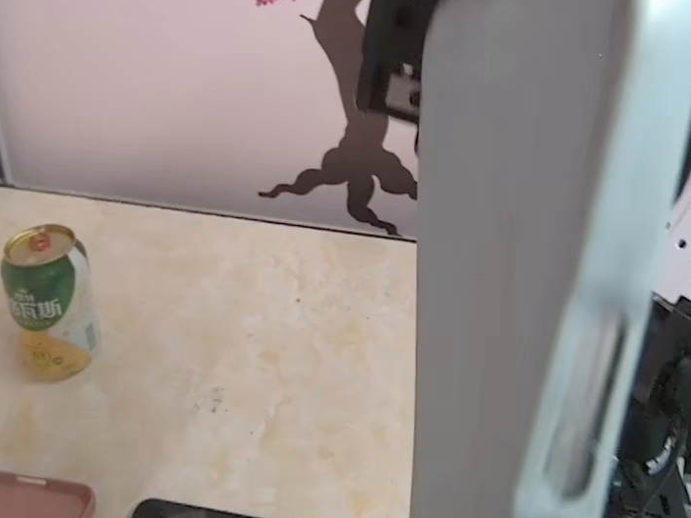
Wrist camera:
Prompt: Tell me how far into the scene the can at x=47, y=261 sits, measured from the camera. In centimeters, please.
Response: Roughly 52.9 cm

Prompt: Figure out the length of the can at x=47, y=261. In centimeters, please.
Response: Roughly 12.5 cm

